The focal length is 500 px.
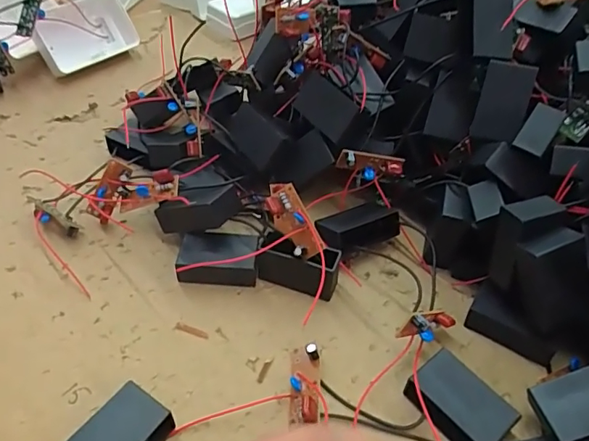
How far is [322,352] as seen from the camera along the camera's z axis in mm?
275

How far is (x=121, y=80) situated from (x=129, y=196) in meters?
0.195

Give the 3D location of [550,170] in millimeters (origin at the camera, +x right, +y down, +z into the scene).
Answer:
(140, -27, 270)

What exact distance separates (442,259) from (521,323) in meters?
0.066

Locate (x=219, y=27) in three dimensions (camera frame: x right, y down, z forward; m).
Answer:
(-0.081, -0.208, 0.534)

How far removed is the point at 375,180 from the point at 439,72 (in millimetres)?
83

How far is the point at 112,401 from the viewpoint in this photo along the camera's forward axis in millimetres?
236

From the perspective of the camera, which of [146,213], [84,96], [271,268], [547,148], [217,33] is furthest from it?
[217,33]

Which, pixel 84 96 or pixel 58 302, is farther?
pixel 84 96

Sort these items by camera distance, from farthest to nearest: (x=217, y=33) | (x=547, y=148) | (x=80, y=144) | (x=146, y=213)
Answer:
(x=217, y=33), (x=80, y=144), (x=146, y=213), (x=547, y=148)

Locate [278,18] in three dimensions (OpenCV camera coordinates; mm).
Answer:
(-10, -133, 326)

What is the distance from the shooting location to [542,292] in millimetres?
262

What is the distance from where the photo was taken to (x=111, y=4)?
0.489 m

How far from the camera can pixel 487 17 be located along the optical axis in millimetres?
303

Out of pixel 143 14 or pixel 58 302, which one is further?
pixel 143 14

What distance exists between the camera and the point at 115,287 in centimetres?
30.3

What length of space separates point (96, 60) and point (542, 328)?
0.445m

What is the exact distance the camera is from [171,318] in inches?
11.35

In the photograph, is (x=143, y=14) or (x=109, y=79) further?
(x=143, y=14)

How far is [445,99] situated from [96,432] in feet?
0.930

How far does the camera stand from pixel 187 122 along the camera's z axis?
0.371 meters

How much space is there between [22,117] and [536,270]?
1.342ft

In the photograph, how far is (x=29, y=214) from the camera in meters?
0.343
